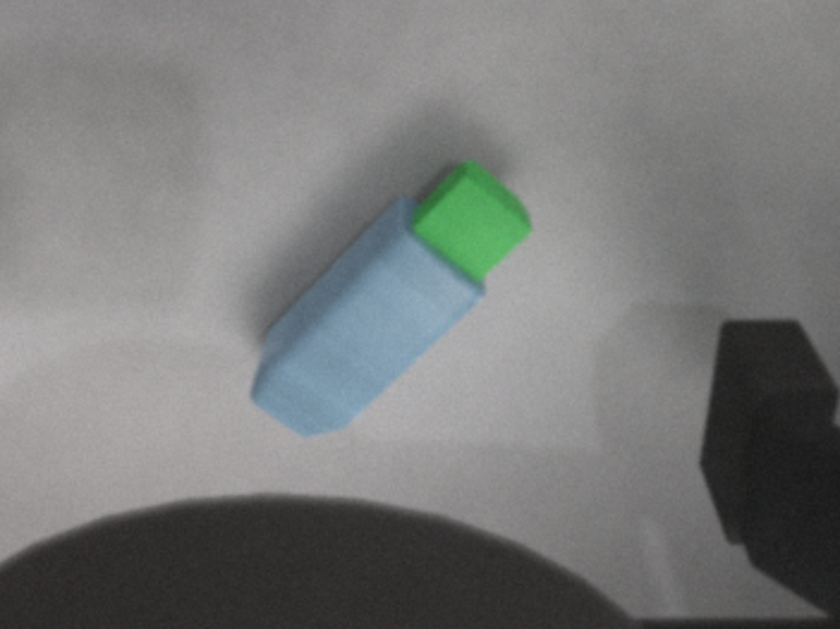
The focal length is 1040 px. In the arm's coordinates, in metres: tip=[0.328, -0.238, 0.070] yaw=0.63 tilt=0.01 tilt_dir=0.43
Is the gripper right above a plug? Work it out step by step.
Plug: pixel (386, 302)
Spot straight below the gripper: (349, 333)
Offset right in the picture: about 0.005 m
Offset up in the picture: about 0.005 m
Picture right, in the arm's axes = (cos(yaw), sin(yaw)) = (cos(0.63), sin(0.63)) = (0.808, 0.589)
Picture up, in the arm's axes = (-sin(yaw), cos(yaw)) = (-0.589, 0.808)
Move = offset right * picture right + offset up * picture up = 0.005 * (0.808, 0.589) + 0.005 * (-0.589, 0.808) = (0.001, 0.007) m
Target = tip + move = (0.328, -0.238) + (0.001, 0.007) = (0.329, -0.231) m
Length of the move = sqrt(0.001^2 + 0.007^2) = 0.007 m
Lined up (within 0.02 m)? 0.007 < 0.02, so yes
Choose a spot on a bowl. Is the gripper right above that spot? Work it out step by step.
Bowl: pixel (293, 25)
Spot straight below the gripper: (349, 333)
Offset right in the picture: about -0.008 m
Offset up in the picture: about 0.042 m
Picture right, in the arm's axes = (cos(yaw), sin(yaw)) = (cos(0.63), sin(0.63)) = (0.808, 0.589)
Picture up, in the arm's axes = (-sin(yaw), cos(yaw)) = (-0.589, 0.808)
Move = offset right * picture right + offset up * picture up = -0.008 * (0.808, 0.589) + 0.042 * (-0.589, 0.808) = (-0.031, 0.029) m
Target = tip + move = (0.328, -0.238) + (-0.031, 0.029) = (0.297, -0.209) m
Length of the move = sqrt((-0.031)^2 + 0.029^2) = 0.042 m
Lined up (within 0.02 m)? 0.042 >= 0.02, so no
